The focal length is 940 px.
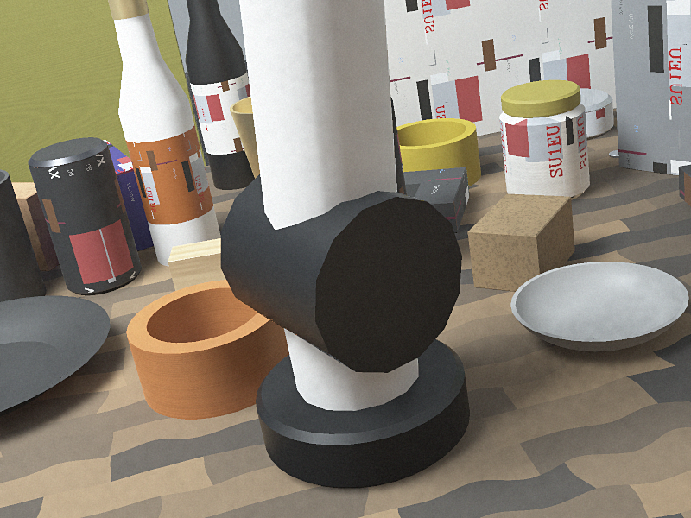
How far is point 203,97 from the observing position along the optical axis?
3.166 feet

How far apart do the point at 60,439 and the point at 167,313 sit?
10.8cm

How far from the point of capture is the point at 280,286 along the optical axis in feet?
1.550

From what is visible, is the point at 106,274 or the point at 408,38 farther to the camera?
the point at 408,38

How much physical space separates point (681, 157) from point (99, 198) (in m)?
0.499

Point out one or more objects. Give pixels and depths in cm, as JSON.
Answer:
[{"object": "bowl", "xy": [599, 305], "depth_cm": 63.2}, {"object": "jar", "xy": [544, 139], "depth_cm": 78.8}, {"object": "box", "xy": [521, 240], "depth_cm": 65.7}, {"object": "bottle", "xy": [161, 137], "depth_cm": 78.1}]

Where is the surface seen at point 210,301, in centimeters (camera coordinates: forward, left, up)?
(65.6, 9.4, -3.0)

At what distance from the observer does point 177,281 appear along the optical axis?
73.1 centimetres

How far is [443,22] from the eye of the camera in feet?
3.206

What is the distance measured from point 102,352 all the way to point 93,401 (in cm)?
7.2

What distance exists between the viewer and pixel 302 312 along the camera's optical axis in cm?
45.7

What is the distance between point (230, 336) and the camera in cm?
58.2

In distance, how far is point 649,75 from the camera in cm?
81.2

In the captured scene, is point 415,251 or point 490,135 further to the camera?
point 490,135

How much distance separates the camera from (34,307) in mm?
750

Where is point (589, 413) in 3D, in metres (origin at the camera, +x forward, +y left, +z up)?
(0.528, -0.137, -0.087)

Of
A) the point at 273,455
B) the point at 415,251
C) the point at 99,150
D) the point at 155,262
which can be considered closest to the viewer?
the point at 415,251

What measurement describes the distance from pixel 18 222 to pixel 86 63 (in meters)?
2.135
